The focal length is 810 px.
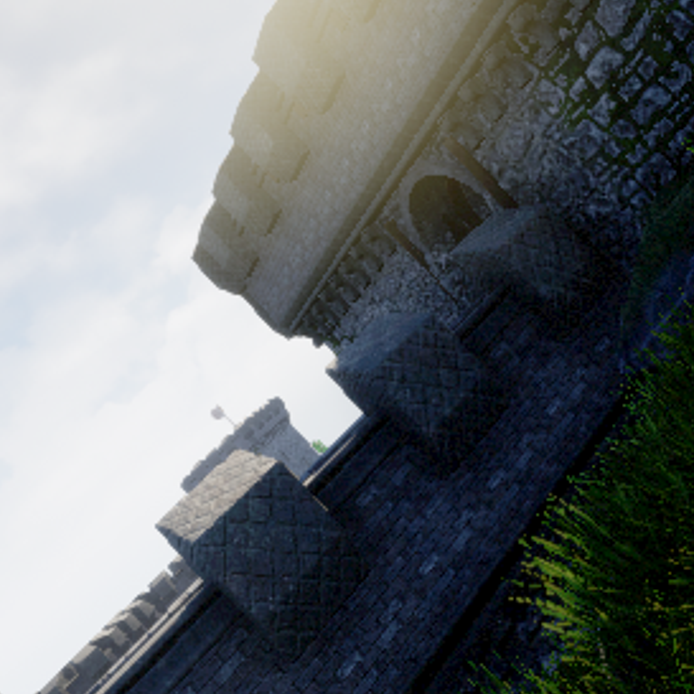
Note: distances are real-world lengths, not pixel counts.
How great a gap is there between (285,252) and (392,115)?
304 inches

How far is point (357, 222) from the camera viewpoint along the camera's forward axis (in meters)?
18.6

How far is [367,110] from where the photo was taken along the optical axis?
15313 millimetres

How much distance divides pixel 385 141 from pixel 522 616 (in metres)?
8.56

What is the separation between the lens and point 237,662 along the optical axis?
10764 mm

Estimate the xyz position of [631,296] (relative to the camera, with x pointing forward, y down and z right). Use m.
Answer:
(9.95, -0.64, 3.60)

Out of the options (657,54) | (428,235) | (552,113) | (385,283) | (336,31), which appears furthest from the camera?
(385,283)

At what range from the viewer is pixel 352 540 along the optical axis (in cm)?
1105

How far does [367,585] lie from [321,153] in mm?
9473

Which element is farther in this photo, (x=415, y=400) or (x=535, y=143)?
(x=535, y=143)

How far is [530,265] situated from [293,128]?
23.9 feet

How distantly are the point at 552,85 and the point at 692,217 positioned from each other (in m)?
4.73

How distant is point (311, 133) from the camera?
56.7 ft

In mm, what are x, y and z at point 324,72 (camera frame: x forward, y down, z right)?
(14862, -5191, -436)

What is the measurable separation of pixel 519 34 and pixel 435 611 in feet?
27.4

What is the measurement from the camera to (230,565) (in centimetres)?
1051

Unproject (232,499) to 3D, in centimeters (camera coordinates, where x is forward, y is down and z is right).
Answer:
(1084, 171, -129)

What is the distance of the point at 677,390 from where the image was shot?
5.98 metres

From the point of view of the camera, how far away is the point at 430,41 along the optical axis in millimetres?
12790

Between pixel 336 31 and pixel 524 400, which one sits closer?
pixel 524 400

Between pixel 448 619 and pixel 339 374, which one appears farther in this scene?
pixel 339 374

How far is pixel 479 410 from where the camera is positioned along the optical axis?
12003 millimetres

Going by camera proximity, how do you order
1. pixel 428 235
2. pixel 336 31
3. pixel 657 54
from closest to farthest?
pixel 657 54 → pixel 336 31 → pixel 428 235
